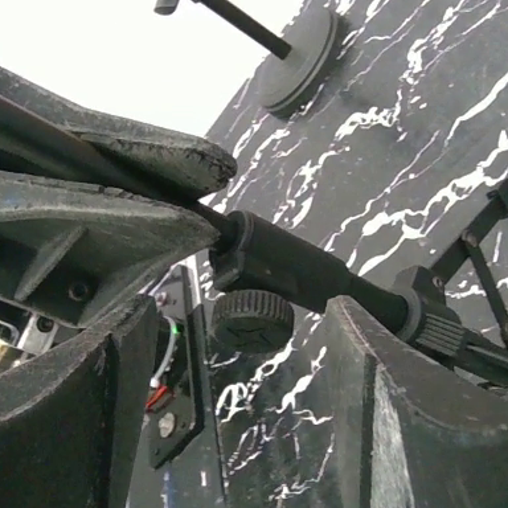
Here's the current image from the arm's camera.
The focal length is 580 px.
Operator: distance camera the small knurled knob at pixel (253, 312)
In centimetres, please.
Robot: Maybe 14.5 centimetres.
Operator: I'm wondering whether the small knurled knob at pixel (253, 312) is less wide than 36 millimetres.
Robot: yes
